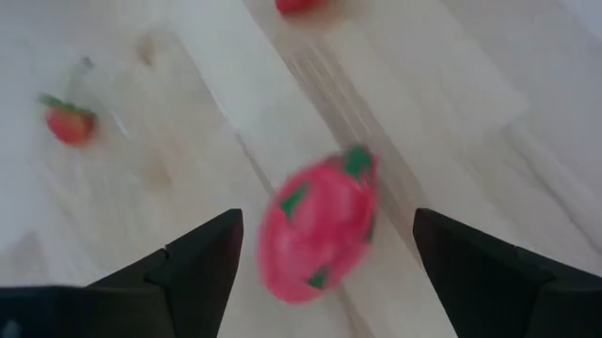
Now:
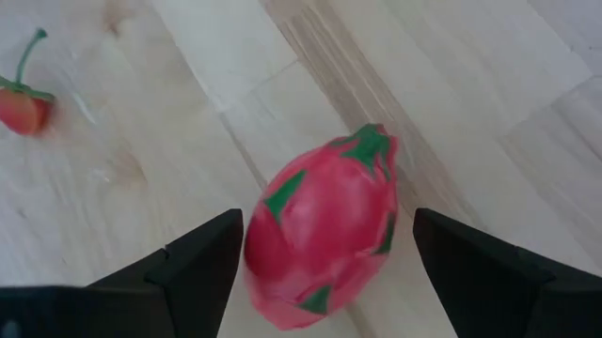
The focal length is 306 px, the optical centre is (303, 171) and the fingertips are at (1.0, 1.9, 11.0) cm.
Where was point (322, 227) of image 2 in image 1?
[322, 224]
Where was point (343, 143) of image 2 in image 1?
[337, 160]
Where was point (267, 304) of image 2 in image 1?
[277, 281]
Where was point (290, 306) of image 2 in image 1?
[295, 279]
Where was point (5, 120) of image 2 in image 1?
[57, 133]
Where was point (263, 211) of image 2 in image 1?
[278, 213]
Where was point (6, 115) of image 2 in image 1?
[58, 129]
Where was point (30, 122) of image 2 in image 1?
[77, 135]
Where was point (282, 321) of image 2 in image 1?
[289, 295]
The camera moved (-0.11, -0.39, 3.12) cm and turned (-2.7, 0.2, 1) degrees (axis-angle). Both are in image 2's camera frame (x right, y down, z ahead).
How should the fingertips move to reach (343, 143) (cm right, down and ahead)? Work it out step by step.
Same point in image 1: (337, 160)
Lens distortion: small
Without the rotation = (337, 160) rotated by (2.7, -0.2, -1) degrees = (336, 145)
Shift in x = 336 - 343 = -7 px, too small to triangulate
Estimated depth: about 9.4 cm
Right of the camera = (x - centre x) * depth / focal length = (343 - 303) * 9.4 / 306 = 1.2 cm
Down from the camera = (y - centre y) * depth / focal length = (143 - 171) * 9.4 / 306 = -0.9 cm
Offset = (right, down, depth) - fingertips = (1.2, -0.9, 9.4) - (1.0, 1.9, 11.0) = (0.2, -2.8, -1.6) cm
Is that point where the fingertips would close? no
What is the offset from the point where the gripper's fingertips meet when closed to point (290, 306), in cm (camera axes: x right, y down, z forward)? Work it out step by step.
Same point in image 1: (295, 279)
Lens distortion: small
Without the rotation = (295, 279) rotated by (2.7, -0.2, -1) degrees = (296, 263)
Shift in y = 263 - 306 = -43 px
Pixels from centre = 263 - 171 = 92 px
Depth = (focal length * move down - pixels from centre * move ahead) / shift = (306 * (-0.39) - 92 * 3.12) / (-43) = (-119.34 - 287.04) / (-43) = -406.38 / (-43) = 9.5 cm
Right of the camera = (x - centre x) * depth / focal length = (290 - 303) * 9.5 / 306 = -0.4 cm
Down from the camera = (y - centre y) * depth / focal length = (306 - 171) * 9.5 / 306 = 4.2 cm
Offset = (right, down, depth) - fingertips = (-0.4, 4.2, 9.5) - (1.0, 1.9, 11.0) = (-1.4, 2.3, -1.5) cm
Is that point where the fingertips would close? maybe
